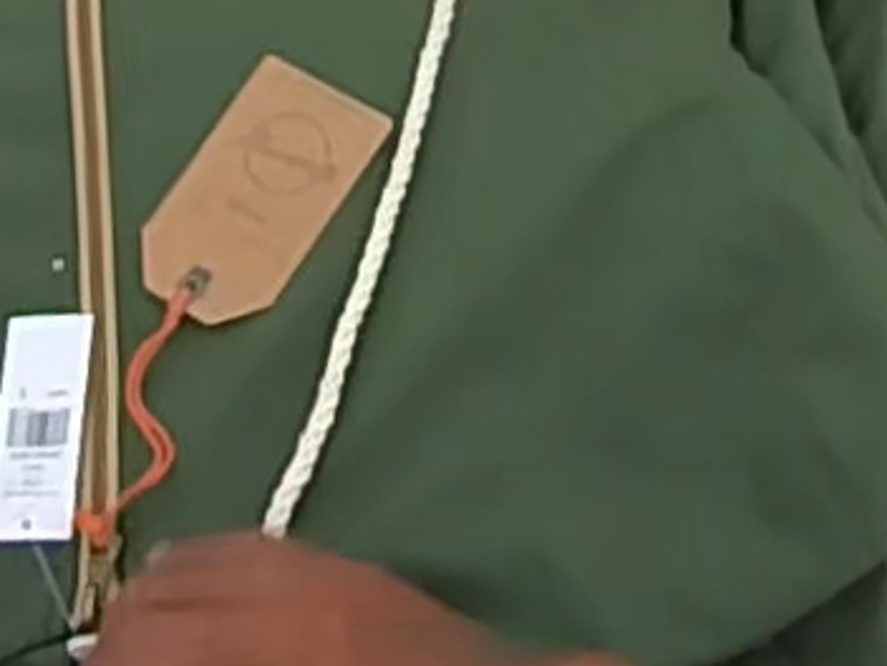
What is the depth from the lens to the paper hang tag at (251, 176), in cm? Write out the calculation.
Opposite edges: (319, 78), (162, 302)
Actual size across the view ≈ 10.1 cm
Apparent size = √((319 - 162)² + (302 - 78)²) = 274 px
Focal length ≈ 1620 px
Distance = focal length · actual size / apparent size = 1620 · 10.1 / 274 = 59.7 cm
